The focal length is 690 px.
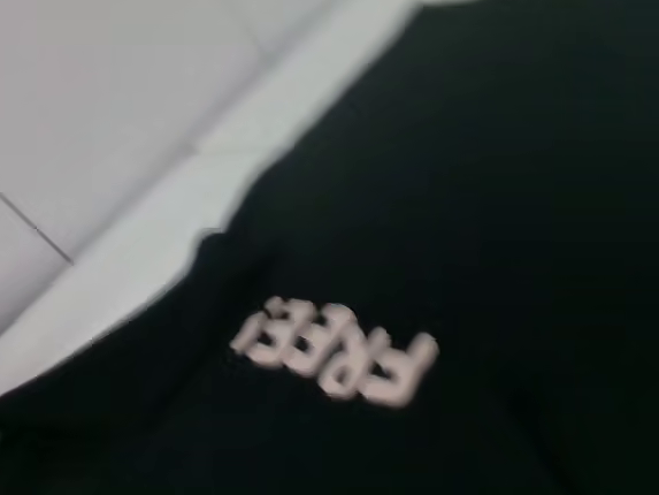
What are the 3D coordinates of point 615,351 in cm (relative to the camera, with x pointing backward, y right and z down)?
(-33.0, 13.5, 4.9)

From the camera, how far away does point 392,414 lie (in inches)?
14.79

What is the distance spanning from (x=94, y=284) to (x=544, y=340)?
53.9cm

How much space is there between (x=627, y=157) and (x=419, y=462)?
231 mm

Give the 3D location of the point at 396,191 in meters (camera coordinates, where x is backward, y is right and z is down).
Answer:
(-0.552, 0.053, -0.044)

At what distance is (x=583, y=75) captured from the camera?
1.740ft

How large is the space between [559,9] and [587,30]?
6.7cm

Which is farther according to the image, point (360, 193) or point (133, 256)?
point (133, 256)

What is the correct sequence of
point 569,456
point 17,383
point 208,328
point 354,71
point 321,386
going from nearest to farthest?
point 569,456 → point 321,386 → point 208,328 → point 17,383 → point 354,71

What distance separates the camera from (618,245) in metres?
0.379

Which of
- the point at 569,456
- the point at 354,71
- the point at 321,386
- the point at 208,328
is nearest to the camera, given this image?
the point at 569,456

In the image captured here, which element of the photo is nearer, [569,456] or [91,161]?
[569,456]

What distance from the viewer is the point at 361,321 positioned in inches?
17.70

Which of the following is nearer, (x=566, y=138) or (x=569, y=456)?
(x=569, y=456)

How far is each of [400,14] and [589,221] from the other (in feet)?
1.802

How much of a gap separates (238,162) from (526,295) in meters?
0.472

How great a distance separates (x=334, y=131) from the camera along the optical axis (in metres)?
0.708

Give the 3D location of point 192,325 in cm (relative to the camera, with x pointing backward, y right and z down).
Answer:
(-56.2, -11.0, 6.3)

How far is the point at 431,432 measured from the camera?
35.2 cm

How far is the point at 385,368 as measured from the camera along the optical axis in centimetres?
40.4

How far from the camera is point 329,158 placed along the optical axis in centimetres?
66.5

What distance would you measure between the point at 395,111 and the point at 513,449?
1.353ft

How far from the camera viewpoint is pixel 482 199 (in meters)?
0.480
